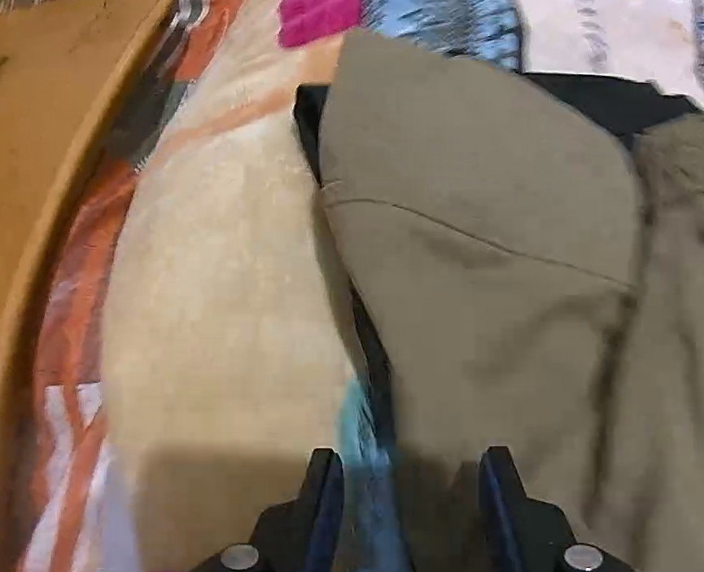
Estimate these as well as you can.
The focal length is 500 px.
[INFO] camera-to-point <92, 307> distance (centimeters): 22.5
[INFO] direct distance point <610, 220>–point <269, 557> (centimeters): 13.6
[INFO] lens-to-point <610, 220> distance (centimeters): 14.3
[INFO] viewer distance to point <225, 253> (centimeters): 16.5
[INFO] point <12, 214> distance from lens (centimeters): 21.2
